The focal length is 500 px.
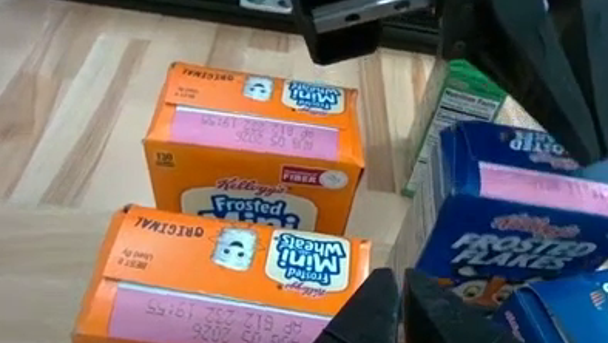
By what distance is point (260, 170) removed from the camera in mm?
175

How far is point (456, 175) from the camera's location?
173 mm

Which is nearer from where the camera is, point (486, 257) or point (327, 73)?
point (486, 257)

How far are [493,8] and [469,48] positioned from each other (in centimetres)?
3.3

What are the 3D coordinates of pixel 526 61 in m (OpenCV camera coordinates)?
(0.078, -0.039, 0.170)

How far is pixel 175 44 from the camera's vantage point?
1.604 ft

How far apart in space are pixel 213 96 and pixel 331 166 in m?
0.047

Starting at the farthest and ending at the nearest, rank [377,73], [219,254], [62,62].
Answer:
[377,73], [62,62], [219,254]

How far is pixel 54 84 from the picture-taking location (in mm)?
431

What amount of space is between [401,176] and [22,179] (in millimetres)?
270

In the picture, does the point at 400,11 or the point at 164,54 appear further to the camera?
the point at 164,54

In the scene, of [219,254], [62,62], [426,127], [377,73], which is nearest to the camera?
[219,254]

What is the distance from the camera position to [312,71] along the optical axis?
48.5 cm

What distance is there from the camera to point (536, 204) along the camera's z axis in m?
0.168

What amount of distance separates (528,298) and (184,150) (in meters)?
0.118

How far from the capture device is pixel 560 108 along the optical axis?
165mm

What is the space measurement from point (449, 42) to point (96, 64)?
346 mm

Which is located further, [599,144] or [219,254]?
[599,144]

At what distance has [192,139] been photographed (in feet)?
0.556

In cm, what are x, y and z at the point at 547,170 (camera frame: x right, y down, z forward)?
(8.8, -0.1, 17.4)

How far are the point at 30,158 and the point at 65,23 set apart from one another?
172 millimetres

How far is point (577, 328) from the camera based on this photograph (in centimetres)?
12.9

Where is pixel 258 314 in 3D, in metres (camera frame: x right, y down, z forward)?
(-0.011, 0.035, 0.123)
